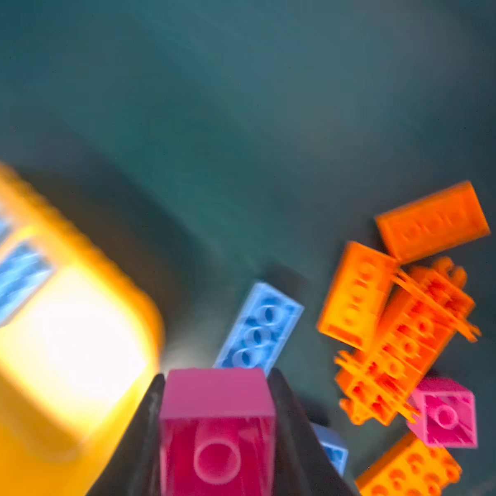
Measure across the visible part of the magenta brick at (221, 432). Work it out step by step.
Actual span ~ 2.9 cm
Edge pixels: (160, 432), (275, 432)
Apparent span = 275 - 160 = 115 px
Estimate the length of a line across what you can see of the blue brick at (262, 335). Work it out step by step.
Actual span ~ 3.7 cm
Edge pixels: (235, 322), (282, 346)
Apparent span = sqrt((282 - 235)**2 + (346 - 322)**2) = 53 px
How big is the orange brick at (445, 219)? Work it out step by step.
Actual span ~ 7.2 cm
Edge pixels: (385, 243), (480, 206)
Apparent span = sqrt((480 - 385)**2 + (243 - 206)**2) = 102 px
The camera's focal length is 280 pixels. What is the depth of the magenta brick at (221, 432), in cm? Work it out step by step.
Distance from the camera = focal length * actual span / apparent span = 280 * 2.9 / 115 = 7.1 cm
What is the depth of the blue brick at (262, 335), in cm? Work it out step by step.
Distance from the camera = focal length * actual span / apparent span = 280 * 3.7 / 53 = 19.5 cm
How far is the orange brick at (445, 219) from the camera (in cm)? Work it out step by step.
Distance from the camera = focal length * actual span / apparent span = 280 * 7.2 / 102 = 19.8 cm
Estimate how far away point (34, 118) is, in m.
0.238
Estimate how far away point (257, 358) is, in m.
0.197
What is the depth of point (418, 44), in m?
0.217
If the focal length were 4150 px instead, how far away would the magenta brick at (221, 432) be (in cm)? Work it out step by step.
Distance from the camera = focal length * actual span / apparent span = 4150 * 2.9 / 115 = 104.7 cm
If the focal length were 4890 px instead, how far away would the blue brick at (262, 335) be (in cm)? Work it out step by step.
Distance from the camera = focal length * actual span / apparent span = 4890 * 3.7 / 53 = 341.4 cm
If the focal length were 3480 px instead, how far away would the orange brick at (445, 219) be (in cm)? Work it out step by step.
Distance from the camera = focal length * actual span / apparent span = 3480 * 7.2 / 102 = 245.6 cm
